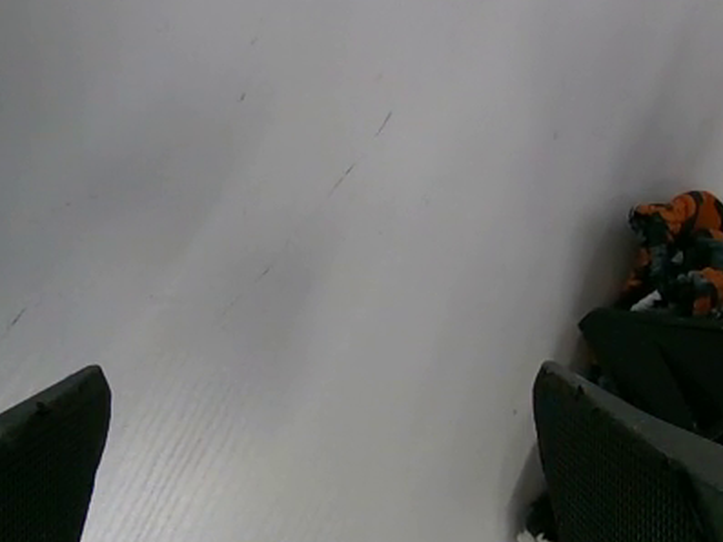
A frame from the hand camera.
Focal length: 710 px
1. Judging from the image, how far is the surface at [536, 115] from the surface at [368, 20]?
They're about 8.5cm apart.
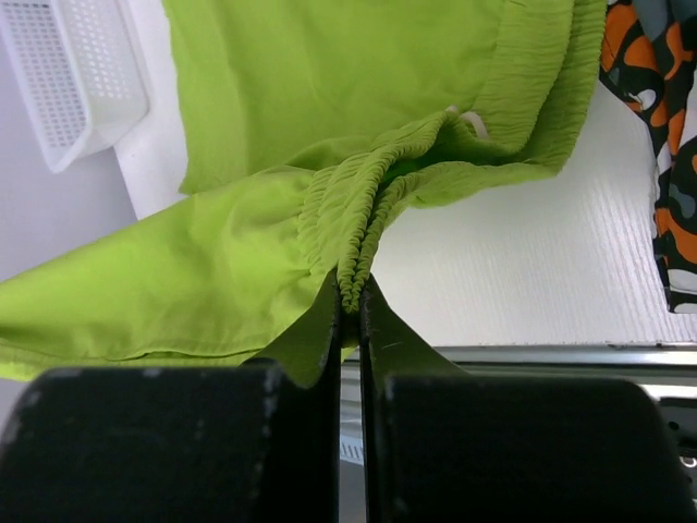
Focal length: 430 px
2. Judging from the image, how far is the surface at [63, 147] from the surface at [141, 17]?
They're about 29.0cm apart.
